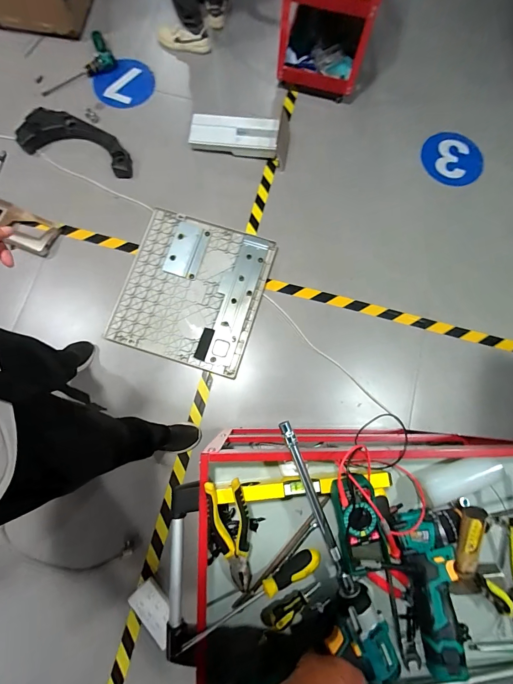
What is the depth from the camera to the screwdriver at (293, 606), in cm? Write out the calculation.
Opposite edges: (262, 624), (320, 585)
Actual span across the view ≈ 11.2 cm
Span in pixels = √((320 − 262)² + (624 − 585)²) = 70 px
Focal length ≈ 320 px
Depth = focal length × actual span ÷ span in pixels = 320 × 11.2 ÷ 70 = 51.2 cm
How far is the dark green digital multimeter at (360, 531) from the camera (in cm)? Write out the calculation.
Opposite edges: (343, 475), (363, 576)
Actual span across the view ≈ 16.0 cm
Span in pixels = √((363 − 343)² + (576 − 475)²) = 103 px
Depth = focal length × actual span ÷ span in pixels = 320 × 16.0 ÷ 103 = 49.7 cm
